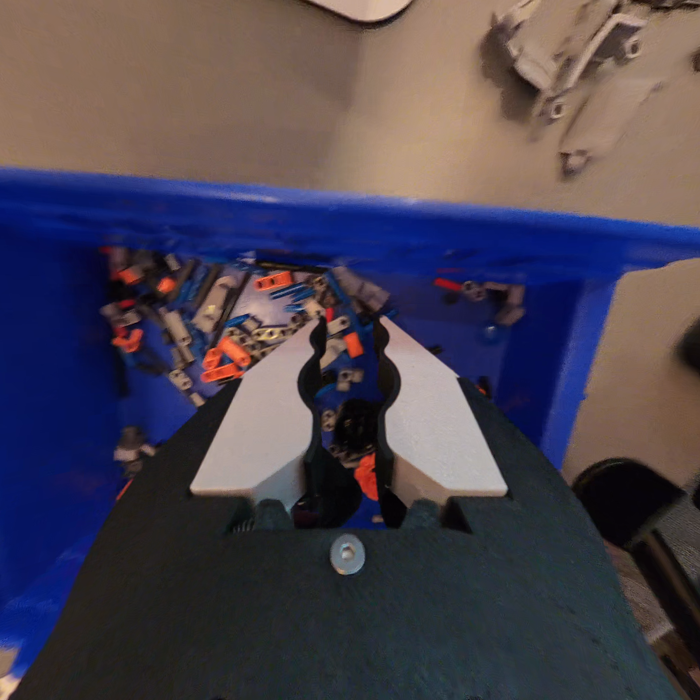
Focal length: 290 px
closest between point 519,629 and point 584,410	Point 519,629.
estimated 3D distance, point 315,540 to point 156,584	25 millimetres.
depth to point 277,481	66 millimetres.
camera range to point 23,562	161 millimetres.
estimated depth of point 156,584	46 millimetres.
